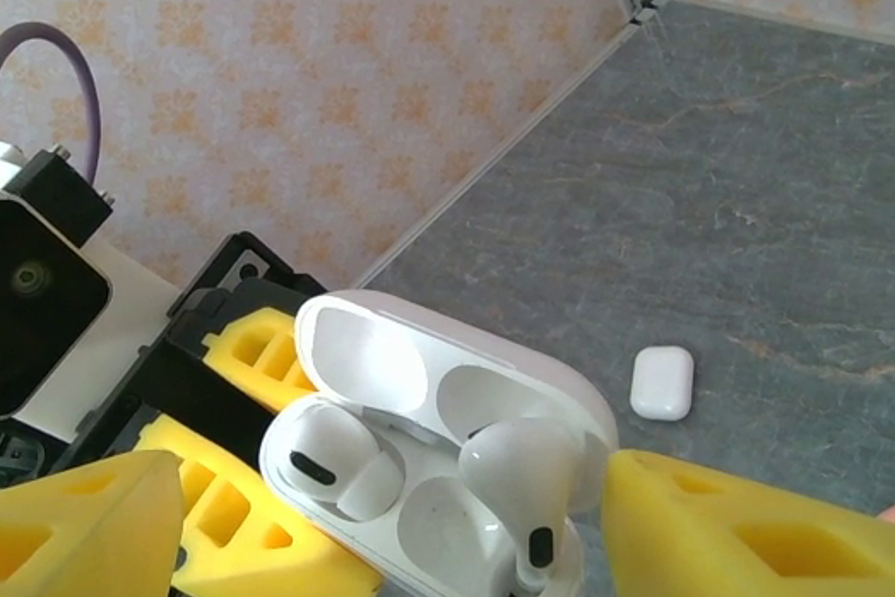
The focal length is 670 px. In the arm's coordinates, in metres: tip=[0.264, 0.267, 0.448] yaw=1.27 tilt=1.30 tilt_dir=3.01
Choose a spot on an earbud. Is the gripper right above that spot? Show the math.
Earbud: pixel (334, 461)
Spot straight below the gripper: (463, 533)
Error right in the image ≈ -0.014 m
Error up in the image ≈ 0.009 m
Image right, in the arm's axes = (cos(yaw), sin(yaw)) = (cos(1.27), sin(1.27)) = (0.296, 0.955)
Image up, in the arm's axes = (-sin(yaw), cos(yaw)) = (-0.955, 0.296)
Move = error right * image right + error up * image up = -0.014 * (0.296, 0.955) + 0.009 * (-0.955, 0.296) = (-0.013, -0.011) m
Goal = tip + move = (0.264, 0.267) + (-0.013, -0.011) = (0.251, 0.256) m
Length of the move = sqrt((-0.013)^2 + (-0.011)^2) = 0.017 m
Lined up (within 0.02 m)? 0.017 < 0.02, so yes
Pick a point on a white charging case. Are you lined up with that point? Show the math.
White charging case: pixel (428, 378)
Spot straight below the gripper: (463, 533)
Error right in the image ≈ 0.004 m
Error up in the image ≈ 0.018 m
Image right, in the arm's axes = (cos(yaw), sin(yaw)) = (cos(1.27), sin(1.27)) = (0.296, 0.955)
Image up, in the arm's axes = (-sin(yaw), cos(yaw)) = (-0.955, 0.296)
Move = error right * image right + error up * image up = 0.004 * (0.296, 0.955) + 0.018 * (-0.955, 0.296) = (-0.016, 0.009) m
Goal = tip + move = (0.264, 0.267) + (-0.016, 0.009) = (0.248, 0.276) m
Length of the move = sqrt((-0.016)^2 + 0.009^2) = 0.018 m
Lined up (within 0.02 m)? 0.018 < 0.02, so yes
